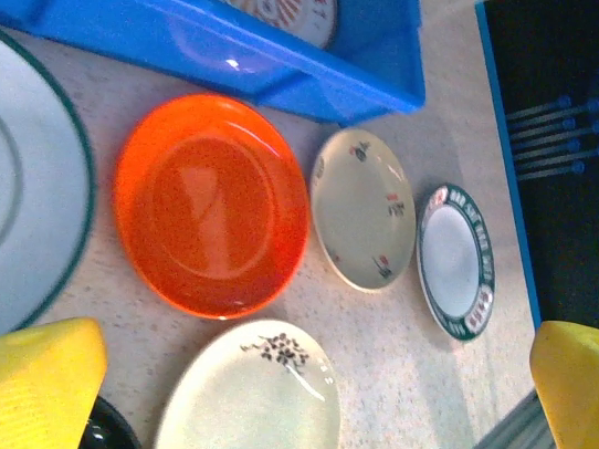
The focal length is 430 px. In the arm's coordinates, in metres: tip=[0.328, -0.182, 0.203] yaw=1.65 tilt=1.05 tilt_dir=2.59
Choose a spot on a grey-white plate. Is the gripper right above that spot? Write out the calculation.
Grey-white plate: at (1, 208)
Where the gripper would land: (53, 326)
Error right in the image ≈ -0.034 m
Error up in the image ≈ 0.056 m
Image right, in the arm's axes = (cos(yaw), sin(yaw)) = (cos(1.65), sin(1.65)) = (-0.079, 0.997)
Image up, in the arm's axes = (-sin(yaw), cos(yaw)) = (-0.997, -0.079)
Move = error right · image right + error up · image up = -0.034 · (-0.079, 0.997) + 0.056 · (-0.997, -0.079) = (-0.053, -0.038) m
Goal = tip + move = (0.328, -0.182) + (-0.053, -0.038) = (0.275, -0.220) m
Length of the move = √((-0.053)² + (-0.038)²) = 0.065 m
Lined up (within 0.02 m)? 0.065 ≥ 0.02, so no
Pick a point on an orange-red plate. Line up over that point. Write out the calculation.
Orange-red plate: at (209, 202)
Where the gripper would land: (53, 326)
Error right in the image ≈ 0.083 m
Error up in the image ≈ 0.082 m
Image right, in the arm's axes = (cos(yaw), sin(yaw)) = (cos(1.65), sin(1.65)) = (-0.079, 0.997)
Image up, in the arm's axes = (-sin(yaw), cos(yaw)) = (-0.997, -0.079)
Move = error right · image right + error up · image up = 0.083 · (-0.079, 0.997) + 0.082 · (-0.997, -0.079) = (-0.088, 0.076) m
Goal = tip + move = (0.328, -0.182) + (-0.088, 0.076) = (0.240, -0.106) m
Length of the move = √((-0.088)² + 0.076²) = 0.116 m
Lined up to begin with (within 0.02 m)? 0.116 ≥ 0.02, so no
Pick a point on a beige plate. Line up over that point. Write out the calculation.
Beige plate: at (365, 208)
Where the gripper would land: (53, 326)
Error right in the image ≈ 0.253 m
Error up in the image ≈ 0.109 m
Image right, in the arm's axes = (cos(yaw), sin(yaw)) = (cos(1.65), sin(1.65)) = (-0.079, 0.997)
Image up, in the arm's axes = (-sin(yaw), cos(yaw)) = (-0.997, -0.079)
Move = error right · image right + error up · image up = 0.253 · (-0.079, 0.997) + 0.109 · (-0.997, -0.079) = (-0.129, 0.244) m
Goal = tip + move = (0.328, -0.182) + (-0.129, 0.244) = (0.199, 0.062) m
Length of the move = √((-0.129)² + 0.244²) = 0.276 m
Lined up to begin with (within 0.02 m)? 0.276 ≥ 0.02, so no
